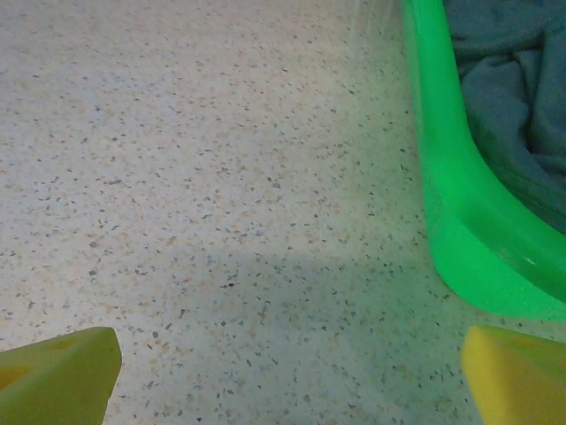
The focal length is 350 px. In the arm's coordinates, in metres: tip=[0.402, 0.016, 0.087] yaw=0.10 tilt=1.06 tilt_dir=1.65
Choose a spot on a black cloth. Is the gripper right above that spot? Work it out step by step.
Black cloth: at (508, 42)
Where the gripper would land: (283, 388)
Offset right in the image ≈ 0.140 m
Offset up in the image ≈ 0.187 m
Image right, in the arm's axes = (cos(yaw), sin(yaw)) = (cos(0.10), sin(0.10)) = (0.995, 0.100)
Image up, in the arm's axes = (-sin(yaw), cos(yaw)) = (-0.100, 0.995)
Move = offset right × image right + offset up × image up = 0.140 × (0.995, 0.100) + 0.187 × (-0.100, 0.995) = (0.121, 0.200) m
New position = tip + move = (0.402, 0.016) + (0.121, 0.200) = (0.523, 0.216) m
Distance to move = √(0.121² + 0.200²) = 0.234 m
Lined up (within 0.02 m)? 0.234 ≥ 0.02, so no
